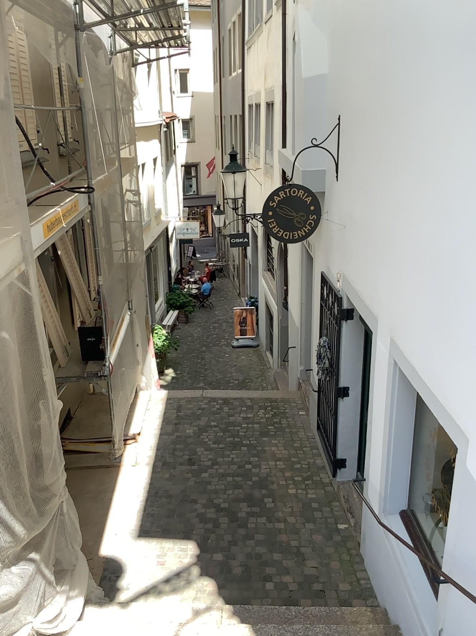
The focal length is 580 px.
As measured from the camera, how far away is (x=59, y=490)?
4.33 meters

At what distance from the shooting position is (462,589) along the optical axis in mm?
2801

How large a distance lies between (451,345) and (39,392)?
99.3 inches

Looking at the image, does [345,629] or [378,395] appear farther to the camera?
[378,395]

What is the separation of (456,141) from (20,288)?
8.06 feet

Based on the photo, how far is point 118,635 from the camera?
12.6 ft

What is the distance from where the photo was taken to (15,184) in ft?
10.5

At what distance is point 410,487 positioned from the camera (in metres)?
4.26

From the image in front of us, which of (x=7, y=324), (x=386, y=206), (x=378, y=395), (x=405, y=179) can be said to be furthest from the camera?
(x=378, y=395)

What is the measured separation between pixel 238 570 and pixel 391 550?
132cm

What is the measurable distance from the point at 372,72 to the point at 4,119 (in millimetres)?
2569

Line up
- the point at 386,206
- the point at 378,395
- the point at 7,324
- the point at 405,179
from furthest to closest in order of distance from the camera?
the point at 378,395 → the point at 386,206 → the point at 405,179 → the point at 7,324

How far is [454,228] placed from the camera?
9.21 ft

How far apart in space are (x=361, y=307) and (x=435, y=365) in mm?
1784

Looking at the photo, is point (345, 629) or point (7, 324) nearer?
point (7, 324)

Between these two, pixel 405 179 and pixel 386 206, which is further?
pixel 386 206

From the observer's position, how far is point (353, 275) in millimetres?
5012

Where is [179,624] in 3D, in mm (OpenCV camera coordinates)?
(-407, 2112, 3983)

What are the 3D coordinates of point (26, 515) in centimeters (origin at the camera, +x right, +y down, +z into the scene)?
(-122, 114, 334)

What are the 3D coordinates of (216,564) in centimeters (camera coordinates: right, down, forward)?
(-18, 208, 490)

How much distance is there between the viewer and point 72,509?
4.56m

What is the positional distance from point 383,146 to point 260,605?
11.3ft

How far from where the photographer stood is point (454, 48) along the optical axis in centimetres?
272
